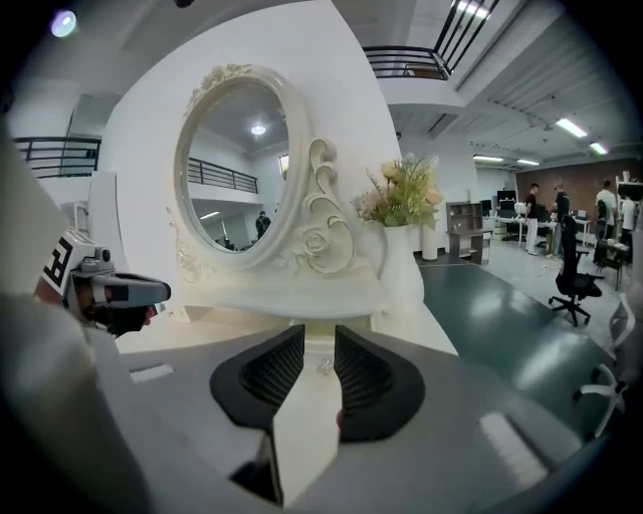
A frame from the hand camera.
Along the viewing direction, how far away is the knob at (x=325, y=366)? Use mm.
221 mm
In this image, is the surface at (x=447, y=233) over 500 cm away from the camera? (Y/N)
N
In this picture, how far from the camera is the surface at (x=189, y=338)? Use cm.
34.6 cm
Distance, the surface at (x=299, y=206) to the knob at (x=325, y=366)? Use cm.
34.9 cm
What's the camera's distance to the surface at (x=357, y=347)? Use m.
0.078 m
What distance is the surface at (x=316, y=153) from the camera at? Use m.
0.330 m
